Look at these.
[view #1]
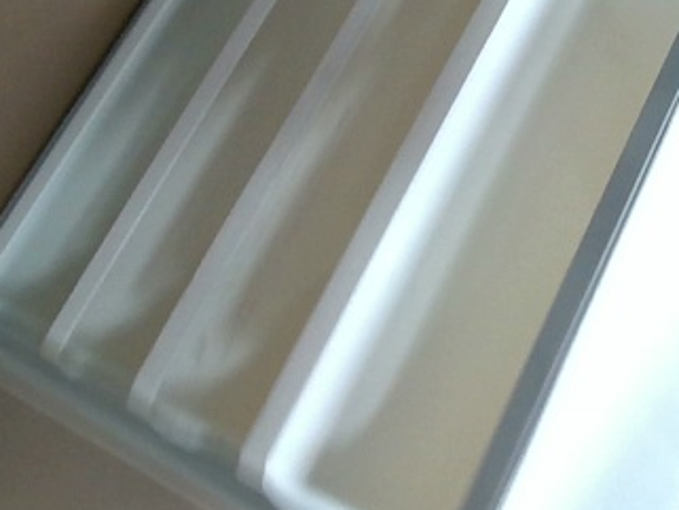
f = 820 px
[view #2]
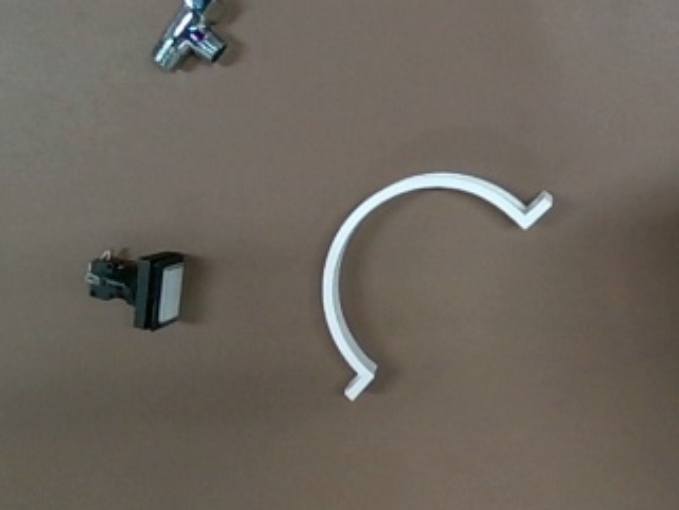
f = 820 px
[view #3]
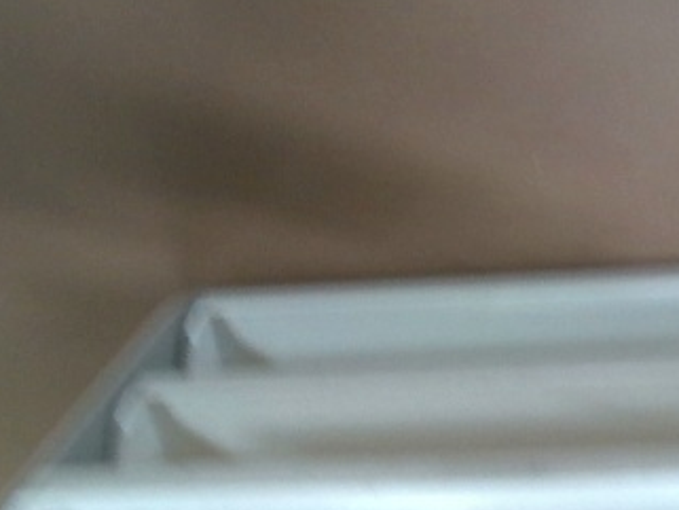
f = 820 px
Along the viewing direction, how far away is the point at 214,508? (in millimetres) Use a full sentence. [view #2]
From where the picture was taken, the point at 214,508 is about 641 millimeters away.

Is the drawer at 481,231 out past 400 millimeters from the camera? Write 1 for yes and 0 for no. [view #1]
0

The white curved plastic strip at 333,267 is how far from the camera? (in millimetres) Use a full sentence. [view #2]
Seen from the camera, the white curved plastic strip at 333,267 lies at a depth of 575 millimeters.

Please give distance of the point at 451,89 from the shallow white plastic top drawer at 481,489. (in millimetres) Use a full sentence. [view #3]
A straight line from the point at 451,89 to the shallow white plastic top drawer at 481,489 would be 170 millimeters long.

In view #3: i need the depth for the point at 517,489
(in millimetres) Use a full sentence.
The depth of the point at 517,489 is 217 millimeters.

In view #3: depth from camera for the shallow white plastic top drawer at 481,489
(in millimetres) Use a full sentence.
The shallow white plastic top drawer at 481,489 lies at roughly 220 millimeters from the camera.

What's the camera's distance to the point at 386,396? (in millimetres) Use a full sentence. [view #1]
The depth of the point at 386,396 is 291 millimeters.

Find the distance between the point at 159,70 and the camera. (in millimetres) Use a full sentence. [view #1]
Relative to the camera, the point at 159,70 sits at a depth of 436 millimeters.

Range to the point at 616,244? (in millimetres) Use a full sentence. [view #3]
The image puts the point at 616,244 at a depth of 343 millimeters.

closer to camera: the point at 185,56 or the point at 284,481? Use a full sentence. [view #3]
Comparing the point at 185,56 and the point at 284,481, the smaller distance from the camera belongs to the point at 284,481.

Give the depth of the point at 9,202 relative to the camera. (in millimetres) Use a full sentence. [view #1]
Relative to the camera, the point at 9,202 sits at a depth of 419 millimeters.

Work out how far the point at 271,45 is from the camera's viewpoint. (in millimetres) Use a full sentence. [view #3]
The camera sees the point at 271,45 at a depth of 336 millimeters.

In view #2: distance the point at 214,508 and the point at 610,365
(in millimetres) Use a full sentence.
The straight-line distance between the point at 214,508 and the point at 610,365 is 317 millimeters.

